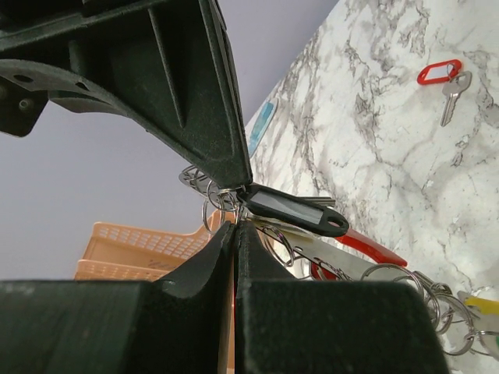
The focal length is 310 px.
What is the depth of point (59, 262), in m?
0.615
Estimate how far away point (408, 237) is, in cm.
27.3
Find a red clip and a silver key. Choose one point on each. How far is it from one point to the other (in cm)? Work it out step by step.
Red clip: pixel (442, 72), depth ≈ 30.0 cm
Silver key: pixel (460, 83), depth ≈ 27.9 cm
Offset across the image ≈ 1.9 cm
Depth offset = 30.0 − 27.9 = 2.1 cm
Distance = √(offset across the image² + depth offset²) = √(1.9² + 2.1²) = 2.8 cm
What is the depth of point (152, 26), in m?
0.124
